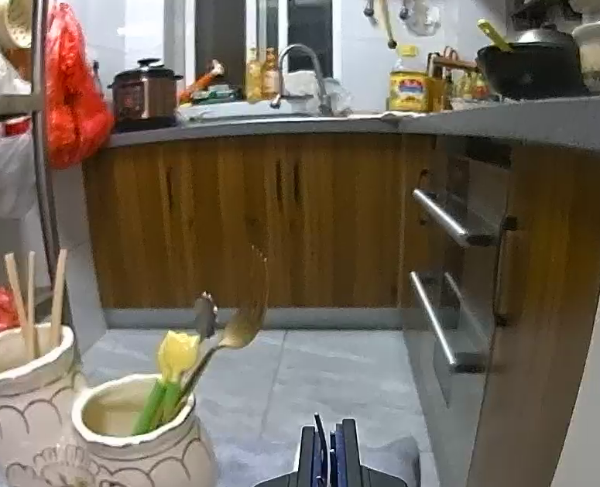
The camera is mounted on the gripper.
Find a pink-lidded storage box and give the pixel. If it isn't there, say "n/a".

n/a

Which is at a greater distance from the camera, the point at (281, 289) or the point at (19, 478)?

The point at (281, 289).

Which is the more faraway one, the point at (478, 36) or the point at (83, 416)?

The point at (478, 36).

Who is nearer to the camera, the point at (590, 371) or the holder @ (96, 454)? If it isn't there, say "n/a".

The point at (590, 371).

